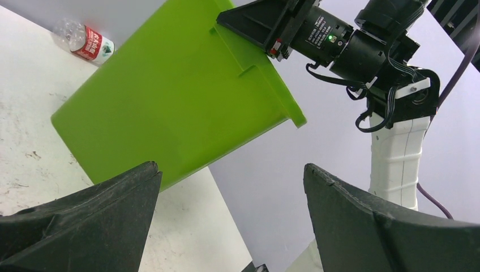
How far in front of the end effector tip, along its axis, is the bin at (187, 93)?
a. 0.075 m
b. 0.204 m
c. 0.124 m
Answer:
b
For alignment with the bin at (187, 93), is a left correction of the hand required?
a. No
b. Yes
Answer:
b
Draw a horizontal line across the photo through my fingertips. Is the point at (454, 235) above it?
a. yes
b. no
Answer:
b
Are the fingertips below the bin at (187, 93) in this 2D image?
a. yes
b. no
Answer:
a
